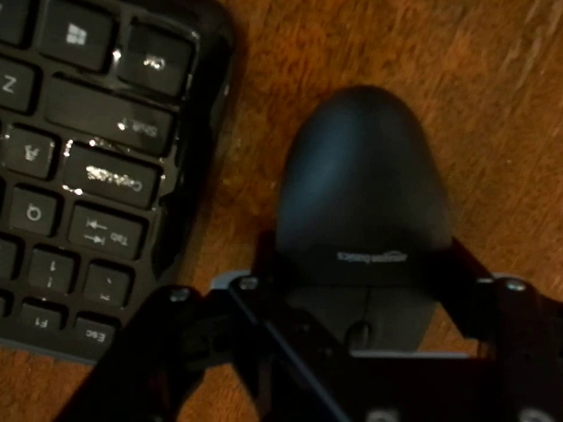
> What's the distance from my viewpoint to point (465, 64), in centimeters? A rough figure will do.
15 centimeters.
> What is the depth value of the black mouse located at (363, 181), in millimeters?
131 millimeters.
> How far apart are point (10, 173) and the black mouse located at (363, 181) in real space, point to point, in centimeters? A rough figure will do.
11 centimeters.
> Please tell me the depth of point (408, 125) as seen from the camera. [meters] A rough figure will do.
0.14 meters.
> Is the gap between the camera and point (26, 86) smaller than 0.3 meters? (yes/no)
Yes.
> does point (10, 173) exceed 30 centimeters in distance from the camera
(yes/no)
No.
